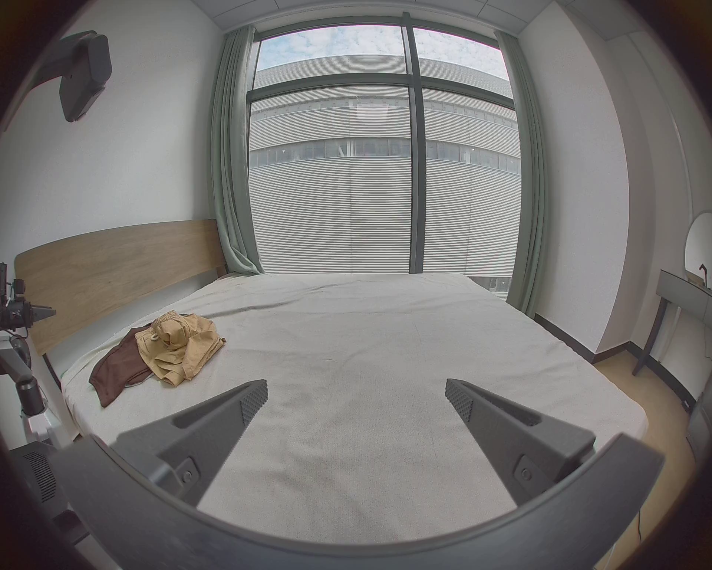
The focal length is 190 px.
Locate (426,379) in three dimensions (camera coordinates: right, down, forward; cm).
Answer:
(17.7, 23.3, 43.2)

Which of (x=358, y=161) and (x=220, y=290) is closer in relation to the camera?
(x=220, y=290)

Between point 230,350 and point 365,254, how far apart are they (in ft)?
3.948

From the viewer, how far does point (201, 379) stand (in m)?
0.407

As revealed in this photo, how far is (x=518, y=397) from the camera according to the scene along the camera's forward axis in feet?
1.065

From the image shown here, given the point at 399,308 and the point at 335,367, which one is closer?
the point at 335,367

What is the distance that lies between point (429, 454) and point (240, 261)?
1.604 m

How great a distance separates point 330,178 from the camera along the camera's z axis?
136.9 centimetres

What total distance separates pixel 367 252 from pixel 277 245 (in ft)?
2.417

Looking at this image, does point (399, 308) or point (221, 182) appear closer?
point (399, 308)

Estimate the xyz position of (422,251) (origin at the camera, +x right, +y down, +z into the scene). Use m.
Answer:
(0.521, -0.260, 1.429)

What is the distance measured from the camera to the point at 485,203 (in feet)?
4.291

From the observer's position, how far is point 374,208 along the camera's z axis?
4.738 ft

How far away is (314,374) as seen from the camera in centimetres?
46.6

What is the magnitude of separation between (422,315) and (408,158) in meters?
1.282

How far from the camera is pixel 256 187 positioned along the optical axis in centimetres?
135.9

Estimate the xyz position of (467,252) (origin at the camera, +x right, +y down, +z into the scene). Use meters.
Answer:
(0.913, -0.270, 1.429)

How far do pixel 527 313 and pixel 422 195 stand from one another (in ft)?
4.362

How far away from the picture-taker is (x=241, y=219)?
1323 mm

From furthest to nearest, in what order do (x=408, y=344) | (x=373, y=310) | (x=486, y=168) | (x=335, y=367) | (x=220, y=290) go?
1. (x=486, y=168)
2. (x=220, y=290)
3. (x=373, y=310)
4. (x=408, y=344)
5. (x=335, y=367)

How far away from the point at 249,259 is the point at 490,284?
2.079 m

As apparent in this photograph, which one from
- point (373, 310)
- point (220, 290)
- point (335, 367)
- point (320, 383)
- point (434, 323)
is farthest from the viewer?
point (220, 290)

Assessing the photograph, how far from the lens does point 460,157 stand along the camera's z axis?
1.225 m
